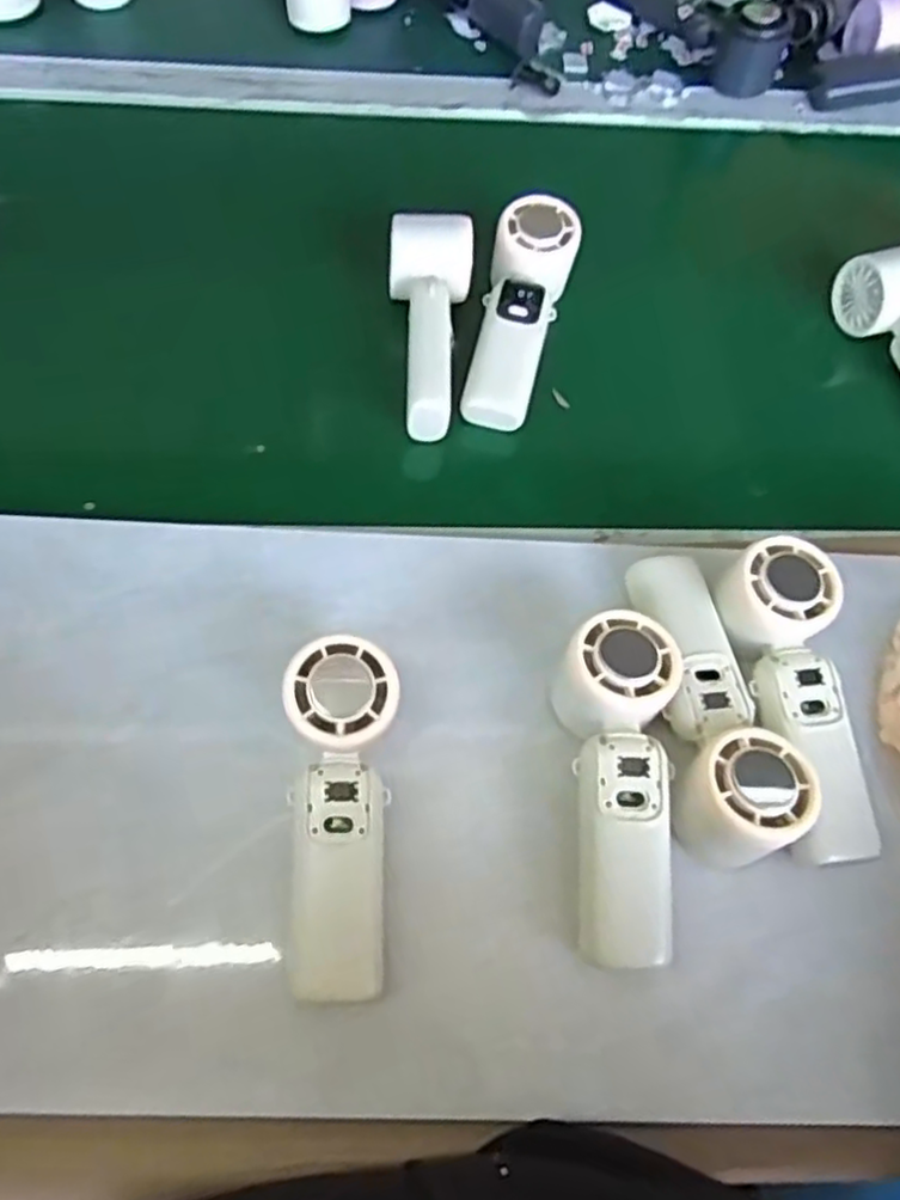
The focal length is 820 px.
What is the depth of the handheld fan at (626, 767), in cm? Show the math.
Endpoints: (619, 609), (605, 968)
Physical size ≈ 18.0 cm
Size in pixels = √((619 - 605)² + (968 - 609)²) = 359 px
Distance from the camera = focal length · physical size / size in pixels = 820 · 18.0 / 359 = 41.1 cm
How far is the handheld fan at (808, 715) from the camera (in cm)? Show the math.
Endpoints: (762, 538), (864, 860)
Physical size ≈ 17.8 cm
Size in pixels = √((864 - 762)² + (860 - 538)²) = 338 px
Distance from the camera = focal length · physical size / size in pixels = 820 · 17.8 / 338 = 43.2 cm
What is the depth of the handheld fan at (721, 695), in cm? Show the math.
Endpoints: (685, 556), (748, 865)
Physical size ≈ 16.6 cm
Size in pixels = √((748 - 685)² + (865 - 556)²) = 315 px
Distance from the camera = focal length · physical size / size in pixels = 820 · 16.6 / 315 = 43.2 cm
